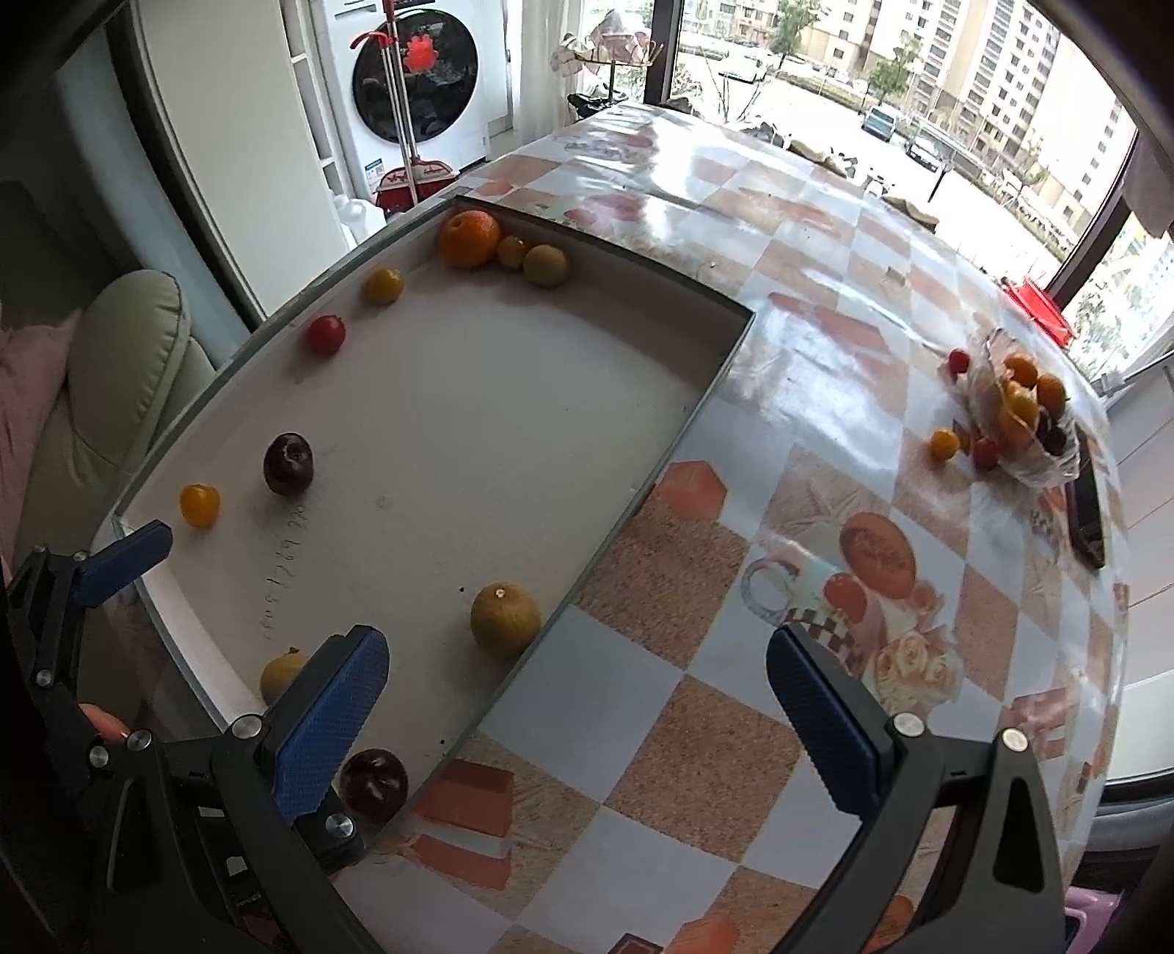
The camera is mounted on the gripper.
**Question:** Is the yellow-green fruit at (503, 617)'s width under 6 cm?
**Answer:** yes

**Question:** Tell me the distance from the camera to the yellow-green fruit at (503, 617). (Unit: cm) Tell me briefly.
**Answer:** The depth is 14.5 cm.

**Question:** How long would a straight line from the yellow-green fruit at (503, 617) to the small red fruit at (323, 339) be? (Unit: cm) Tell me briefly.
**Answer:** I'd say 18.4 cm.

